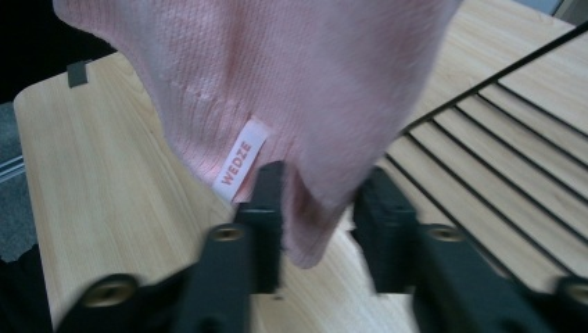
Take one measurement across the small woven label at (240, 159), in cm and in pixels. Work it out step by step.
True size: about 1.4 cm
Opposite edges: (228, 153), (252, 166)
Apparent size = sqrt((252 - 228)^2 + (166 - 153)^2) = 27 px
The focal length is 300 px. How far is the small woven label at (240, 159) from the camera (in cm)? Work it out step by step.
Distance = focal length * true size / apparent size = 300 * 1.4 / 27 = 15.6 cm
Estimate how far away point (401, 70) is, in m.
0.074
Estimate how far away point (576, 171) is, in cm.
24.8
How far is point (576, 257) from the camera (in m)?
0.208
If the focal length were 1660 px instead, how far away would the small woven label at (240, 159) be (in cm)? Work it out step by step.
Distance = focal length * true size / apparent size = 1660 * 1.4 / 27 = 86.1 cm
